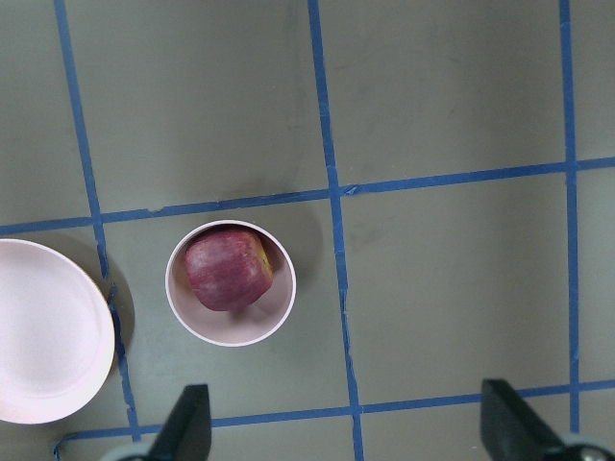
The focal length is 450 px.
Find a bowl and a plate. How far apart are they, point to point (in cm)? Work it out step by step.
Bowl: at (244, 327), depth ≈ 43.7 cm
Plate: at (56, 324), depth ≈ 46.4 cm
Gap across the image ≈ 20.0 cm
Depth gap = 46.4 − 43.7 = 2.7 cm
Straight-line distance = √(gap across the image² + depth gap²) = √(20.0² + 2.7²) = 20.2 cm
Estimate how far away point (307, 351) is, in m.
0.472
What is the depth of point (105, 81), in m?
0.429
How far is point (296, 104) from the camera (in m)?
0.430
